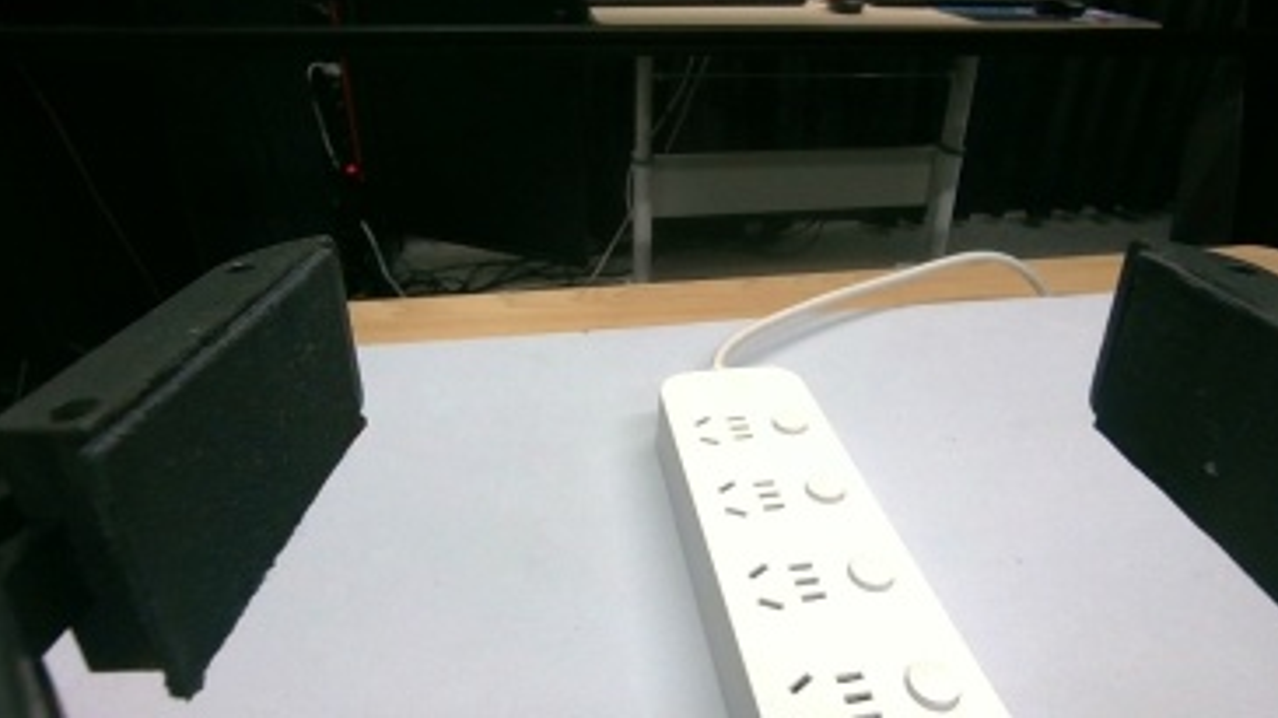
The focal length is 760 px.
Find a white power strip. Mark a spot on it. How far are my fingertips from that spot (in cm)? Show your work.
Where the fingertips would meet: at (740, 311), depth ~ 11.2 cm
White power strip: at (835, 639), depth ~ 22.6 cm
Ahead = object depth - fingertip depth = 22.6 - 11.2 = 11.4 cm
Right of the fingertips ~ 3.9 cm
Down from the fingertips ~ 10.0 cm
Distance = sqrt(ahead**2 + right**2 + down**2) = sqrt(11.4**2 + 3.9**2 + 10.0**2) = 15.7 cm
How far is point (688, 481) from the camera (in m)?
0.293
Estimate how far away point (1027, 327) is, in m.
0.474
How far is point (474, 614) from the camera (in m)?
0.269
